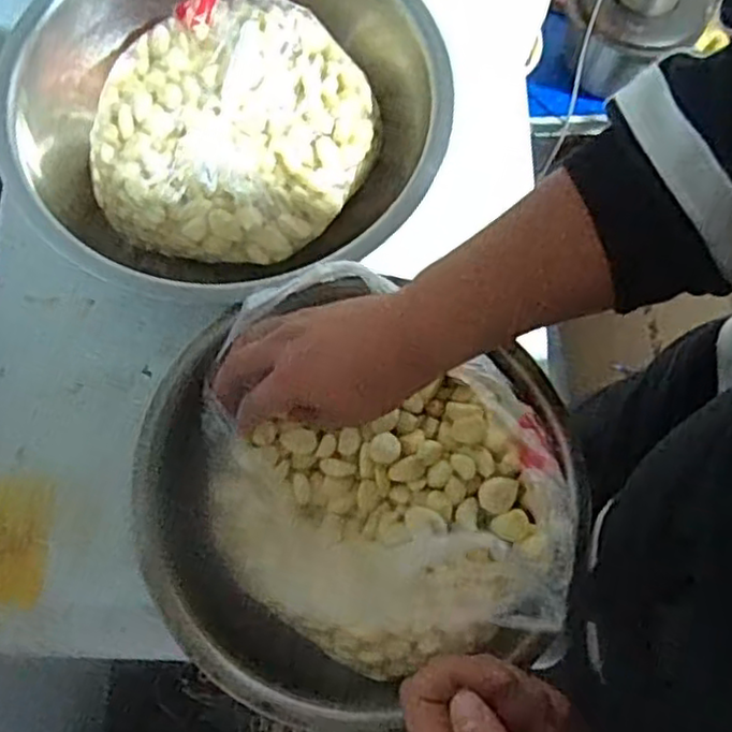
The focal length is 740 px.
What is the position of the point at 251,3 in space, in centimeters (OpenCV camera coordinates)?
(-10.7, -33.0, 66.8)

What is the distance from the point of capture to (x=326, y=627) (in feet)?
1.671

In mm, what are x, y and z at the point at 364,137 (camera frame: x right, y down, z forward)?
(-5, -204, 664)

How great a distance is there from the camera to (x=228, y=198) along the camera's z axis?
23.69 inches

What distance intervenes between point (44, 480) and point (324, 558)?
0.863 ft

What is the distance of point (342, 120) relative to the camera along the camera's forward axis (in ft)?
2.135

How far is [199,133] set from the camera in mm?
612

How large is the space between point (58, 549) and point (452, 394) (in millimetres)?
350

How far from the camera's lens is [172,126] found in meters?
0.614

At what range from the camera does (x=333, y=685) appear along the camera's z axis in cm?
53.5

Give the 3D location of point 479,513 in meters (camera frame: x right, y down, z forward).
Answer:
(0.078, 0.105, 0.535)

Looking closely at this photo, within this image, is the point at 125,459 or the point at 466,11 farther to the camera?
the point at 466,11

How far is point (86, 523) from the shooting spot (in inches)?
23.87

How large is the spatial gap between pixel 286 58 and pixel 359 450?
1.176 ft

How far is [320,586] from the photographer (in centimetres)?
51.9

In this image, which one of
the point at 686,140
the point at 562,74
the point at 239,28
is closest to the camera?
the point at 686,140

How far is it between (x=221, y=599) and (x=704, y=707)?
30.9cm

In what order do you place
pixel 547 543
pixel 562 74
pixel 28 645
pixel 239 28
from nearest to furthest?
1. pixel 547 543
2. pixel 28 645
3. pixel 239 28
4. pixel 562 74

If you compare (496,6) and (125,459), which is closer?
(125,459)

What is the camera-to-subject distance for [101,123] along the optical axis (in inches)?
24.54

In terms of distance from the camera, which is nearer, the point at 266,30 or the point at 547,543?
the point at 547,543

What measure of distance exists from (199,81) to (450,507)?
416 mm

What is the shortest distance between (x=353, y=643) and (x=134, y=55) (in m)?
0.530
